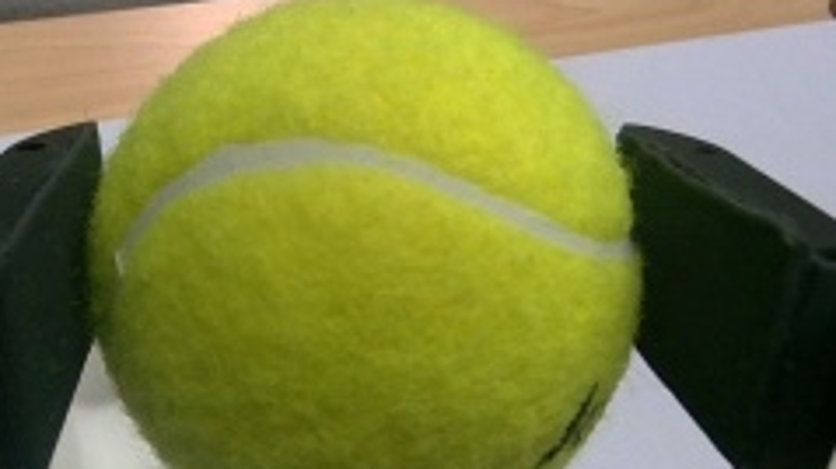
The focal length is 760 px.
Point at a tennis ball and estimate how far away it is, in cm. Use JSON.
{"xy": [365, 264], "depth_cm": 7.8}
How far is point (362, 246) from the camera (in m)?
0.08
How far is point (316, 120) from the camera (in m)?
0.08
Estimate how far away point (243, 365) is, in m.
0.08
